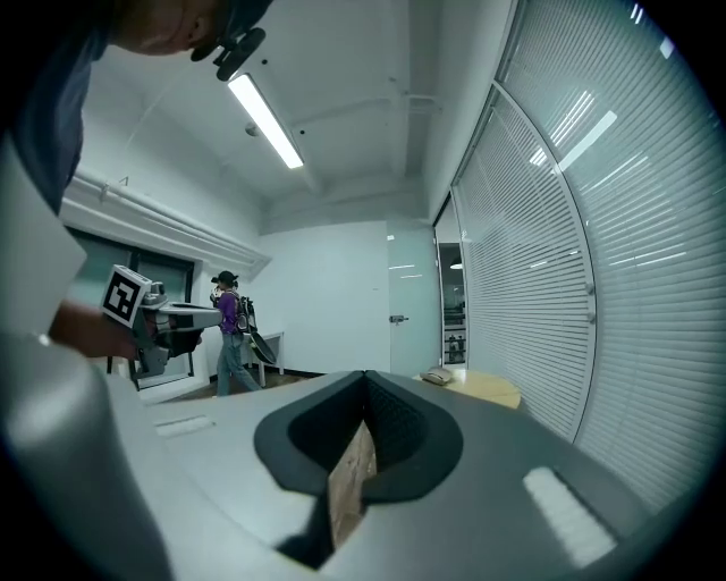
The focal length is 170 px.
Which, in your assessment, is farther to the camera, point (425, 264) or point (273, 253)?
point (273, 253)

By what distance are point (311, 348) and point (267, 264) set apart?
1.665m

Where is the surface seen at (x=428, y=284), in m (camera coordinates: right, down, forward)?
(0.816, -0.041, 2.148)

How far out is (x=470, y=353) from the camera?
4.213 feet

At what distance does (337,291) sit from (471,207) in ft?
6.542

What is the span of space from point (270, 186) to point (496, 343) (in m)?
3.782

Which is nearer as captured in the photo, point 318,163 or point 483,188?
point 483,188

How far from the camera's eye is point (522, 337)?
0.703m

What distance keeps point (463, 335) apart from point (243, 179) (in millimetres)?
4495

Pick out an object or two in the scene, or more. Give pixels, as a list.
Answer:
- case (437, 377)

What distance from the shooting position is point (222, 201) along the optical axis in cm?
204.6

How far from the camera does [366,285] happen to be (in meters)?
2.479

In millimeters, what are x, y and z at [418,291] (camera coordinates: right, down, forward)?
(641, 45, 2036)

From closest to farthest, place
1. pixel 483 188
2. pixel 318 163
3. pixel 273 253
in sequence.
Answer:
pixel 483 188, pixel 318 163, pixel 273 253

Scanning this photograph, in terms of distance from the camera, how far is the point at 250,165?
2.039 metres

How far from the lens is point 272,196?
2886 mm

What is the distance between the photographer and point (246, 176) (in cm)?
224.3

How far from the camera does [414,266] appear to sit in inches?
81.08
